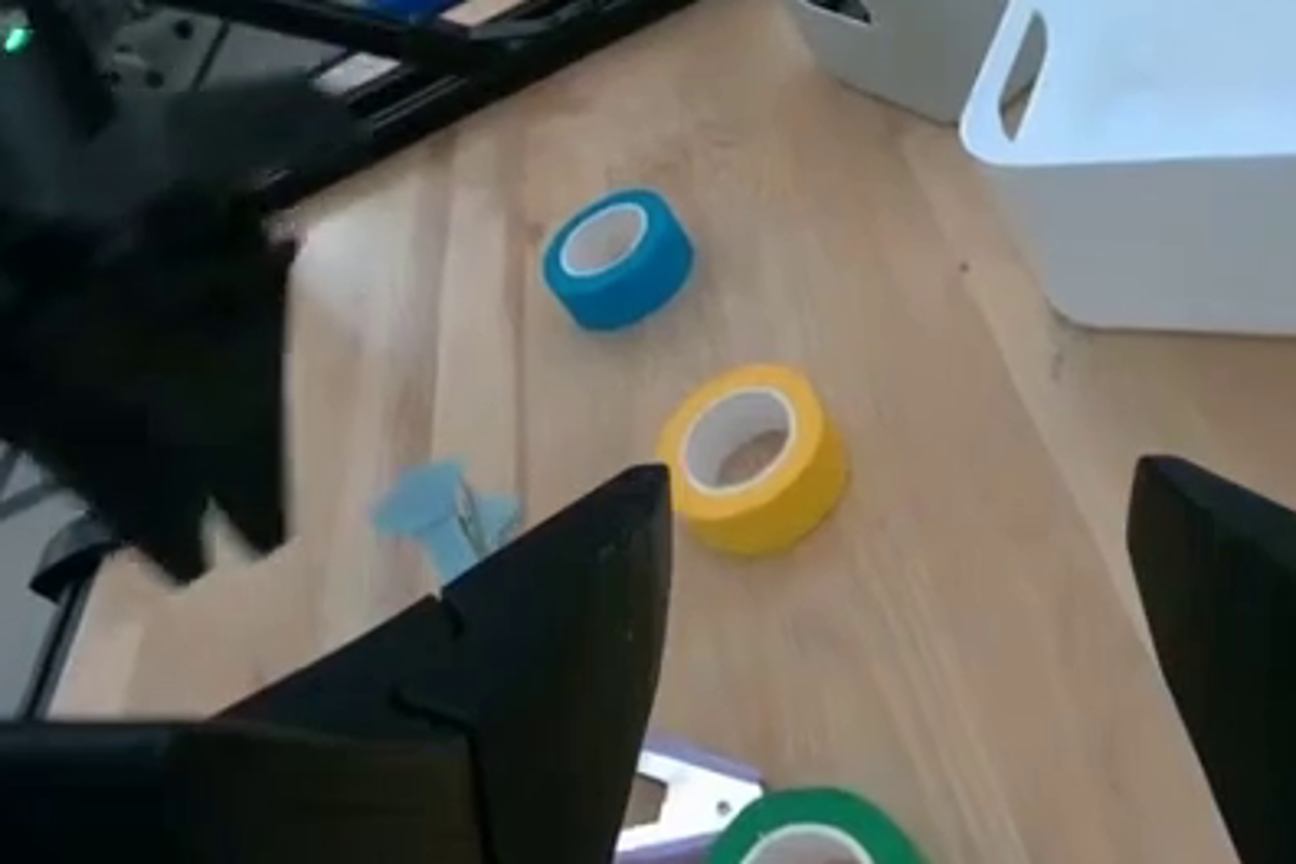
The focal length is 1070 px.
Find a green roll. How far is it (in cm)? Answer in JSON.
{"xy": [803, 832], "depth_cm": 25.9}
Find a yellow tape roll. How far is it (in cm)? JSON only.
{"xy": [751, 512], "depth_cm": 33.3}
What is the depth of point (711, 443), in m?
0.371
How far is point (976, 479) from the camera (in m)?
0.334
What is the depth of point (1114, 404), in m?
0.333
